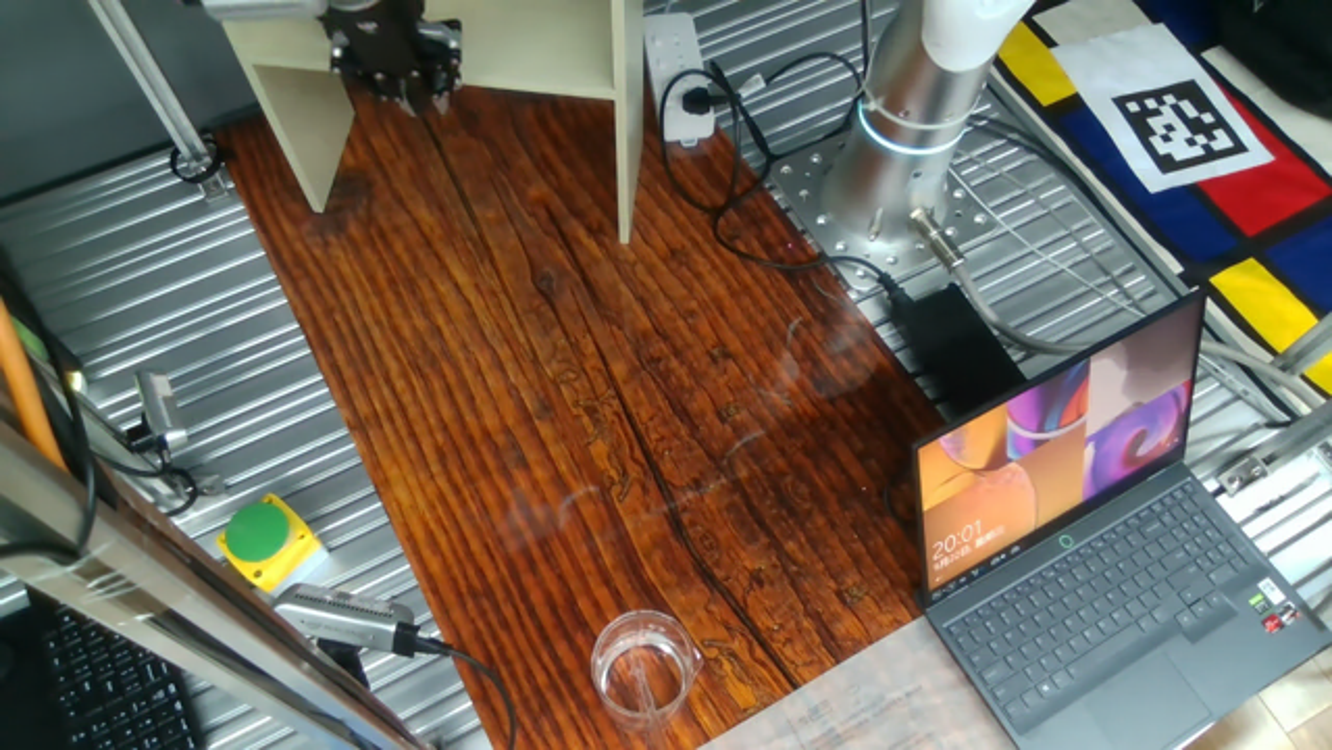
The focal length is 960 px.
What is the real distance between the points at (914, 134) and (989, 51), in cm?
12.2
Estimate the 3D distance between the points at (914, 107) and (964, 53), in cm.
8.5
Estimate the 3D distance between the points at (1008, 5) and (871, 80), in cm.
18.1
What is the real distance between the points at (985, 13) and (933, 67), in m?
0.079
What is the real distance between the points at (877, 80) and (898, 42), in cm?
6.0
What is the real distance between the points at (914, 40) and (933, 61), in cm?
2.8
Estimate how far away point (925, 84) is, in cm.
99.3
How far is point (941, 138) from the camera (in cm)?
106.8
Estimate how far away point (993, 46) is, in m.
0.963
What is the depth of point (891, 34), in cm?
99.3
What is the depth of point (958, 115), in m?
1.043
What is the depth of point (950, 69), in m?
0.972
